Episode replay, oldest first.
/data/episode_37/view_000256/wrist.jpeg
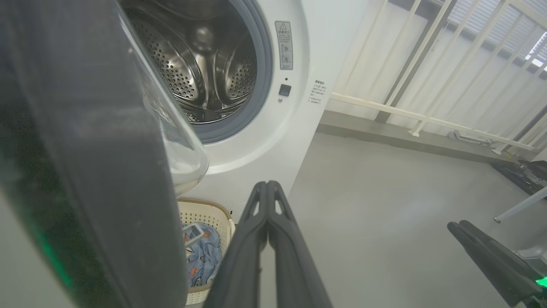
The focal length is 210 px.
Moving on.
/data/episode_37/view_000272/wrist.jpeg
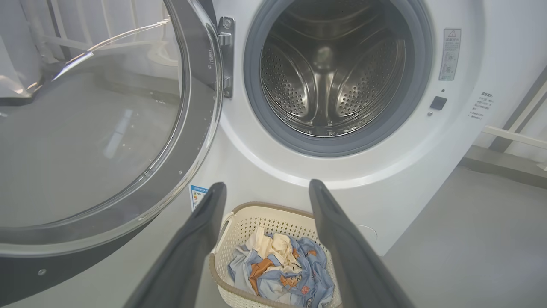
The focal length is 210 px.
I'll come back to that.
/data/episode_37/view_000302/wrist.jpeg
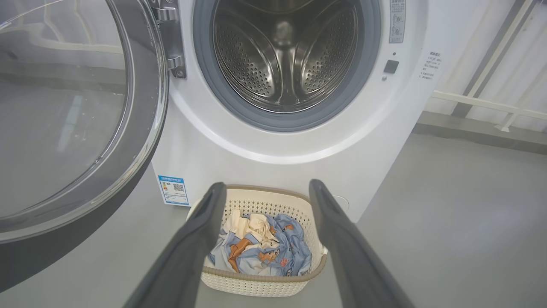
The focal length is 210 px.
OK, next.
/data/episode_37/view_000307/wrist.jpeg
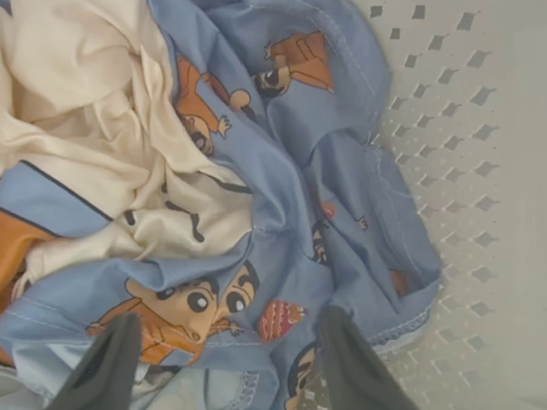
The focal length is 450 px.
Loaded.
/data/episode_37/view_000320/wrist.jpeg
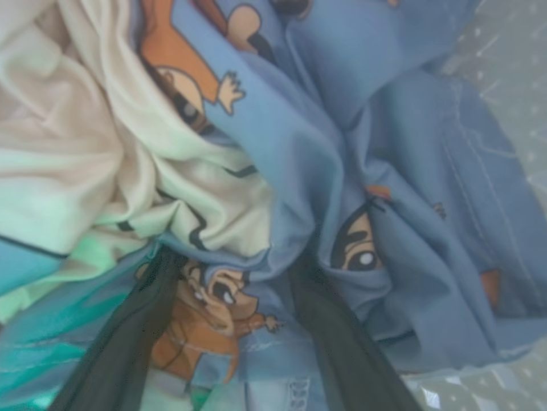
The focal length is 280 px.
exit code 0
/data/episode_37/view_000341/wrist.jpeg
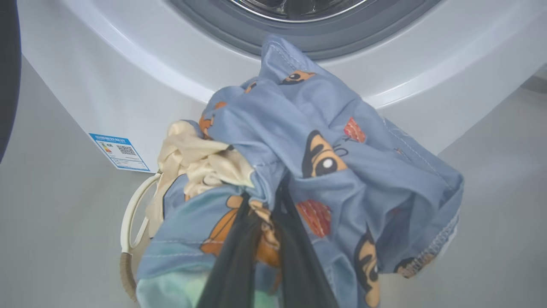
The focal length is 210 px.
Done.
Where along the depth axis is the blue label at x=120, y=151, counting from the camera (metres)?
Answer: The depth is 0.365m.
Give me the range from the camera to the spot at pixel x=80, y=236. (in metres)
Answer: Maybe 0.358m.
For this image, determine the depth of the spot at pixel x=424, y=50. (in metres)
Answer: Around 0.217m.
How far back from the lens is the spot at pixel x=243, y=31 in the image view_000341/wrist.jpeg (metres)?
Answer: 0.222m.
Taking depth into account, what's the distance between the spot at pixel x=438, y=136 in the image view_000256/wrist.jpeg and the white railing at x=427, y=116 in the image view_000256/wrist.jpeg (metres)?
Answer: It comes to 0.312m.
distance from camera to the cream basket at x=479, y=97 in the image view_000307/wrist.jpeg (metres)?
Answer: It's 0.156m away.
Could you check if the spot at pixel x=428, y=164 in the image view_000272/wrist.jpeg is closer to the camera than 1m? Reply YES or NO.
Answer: YES
